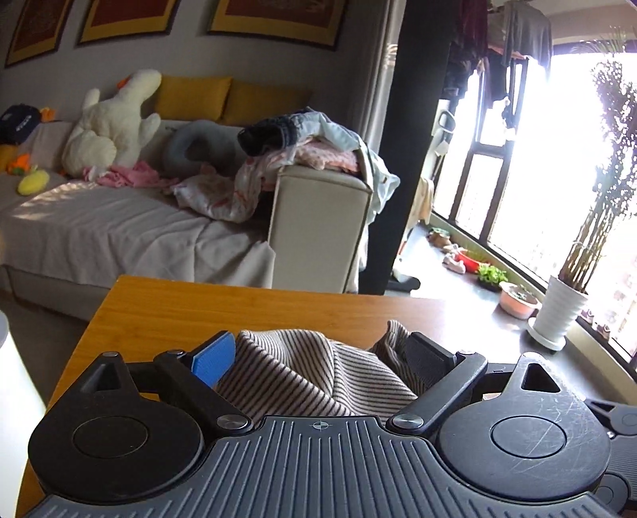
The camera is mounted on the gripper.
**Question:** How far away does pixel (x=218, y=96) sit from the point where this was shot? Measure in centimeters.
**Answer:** 121.6cm

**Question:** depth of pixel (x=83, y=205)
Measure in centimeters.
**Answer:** 73.4cm

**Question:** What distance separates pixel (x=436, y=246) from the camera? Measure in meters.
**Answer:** 2.911m

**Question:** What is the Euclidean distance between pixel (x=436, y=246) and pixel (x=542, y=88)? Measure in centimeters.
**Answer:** 200.4cm

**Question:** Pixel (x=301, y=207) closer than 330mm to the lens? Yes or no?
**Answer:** no

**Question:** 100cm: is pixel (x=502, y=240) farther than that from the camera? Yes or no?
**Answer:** yes

